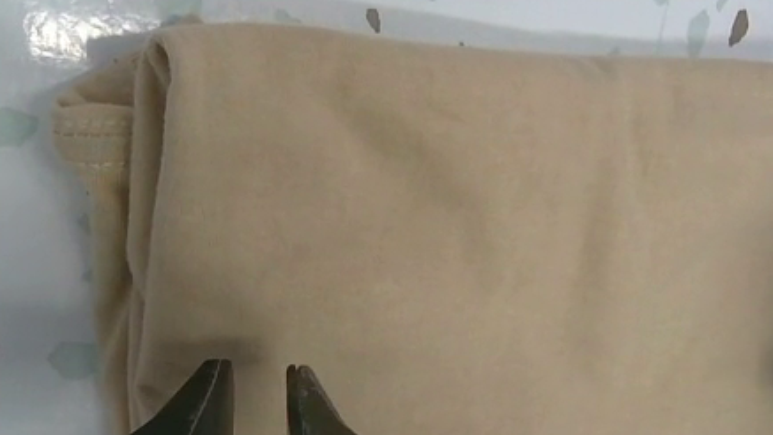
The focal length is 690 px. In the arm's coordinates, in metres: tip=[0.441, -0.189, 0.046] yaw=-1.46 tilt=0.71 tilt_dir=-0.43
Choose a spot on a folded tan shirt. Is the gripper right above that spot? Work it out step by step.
Folded tan shirt: at (480, 274)
Going straight down, the gripper lands at: (235, 353)
Error right in the image ~ 0.071 m
Error up in the image ~ 0.011 m
Image right, in the arm's axes = (cos(yaw), sin(yaw)) = (cos(-1.46), sin(-1.46)) = (0.111, -0.994)
Image up, in the arm's axes = (-sin(yaw), cos(yaw)) = (0.994, 0.111)
Move = error right * image right + error up * image up = 0.071 * (0.111, -0.994) + 0.011 * (0.994, 0.111) = (0.019, -0.069) m
Target = tip + move = (0.441, -0.189) + (0.019, -0.069) = (0.460, -0.258) m
Length of the move = sqrt(0.019**2 + (-0.069)**2) = 0.072 m
Lined up (within 0.02 m)? 0.072 >= 0.02, so no
